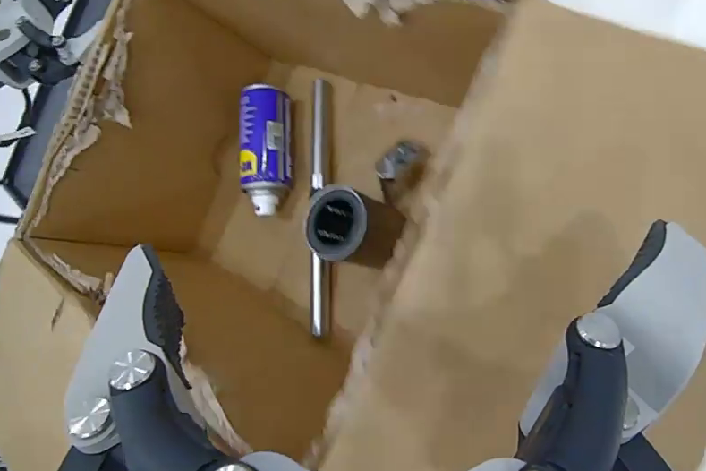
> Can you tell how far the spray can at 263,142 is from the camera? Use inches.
14.5 inches
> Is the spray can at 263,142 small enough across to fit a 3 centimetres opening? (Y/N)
N
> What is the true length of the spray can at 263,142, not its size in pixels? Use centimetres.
11.6 centimetres
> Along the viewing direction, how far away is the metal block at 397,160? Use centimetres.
33.3 centimetres
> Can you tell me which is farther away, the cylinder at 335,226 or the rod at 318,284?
the rod
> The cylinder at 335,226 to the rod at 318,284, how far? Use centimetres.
7.6 centimetres
